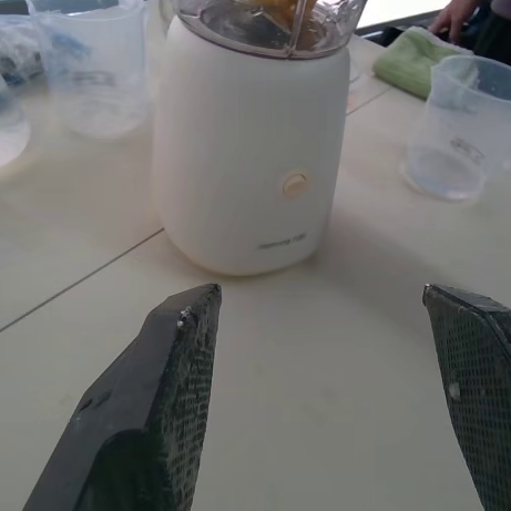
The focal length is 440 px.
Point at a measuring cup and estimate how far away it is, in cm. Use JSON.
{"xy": [91, 36], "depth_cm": 34.9}
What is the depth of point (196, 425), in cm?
7.6
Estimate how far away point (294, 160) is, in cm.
26.2
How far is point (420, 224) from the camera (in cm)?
40.2
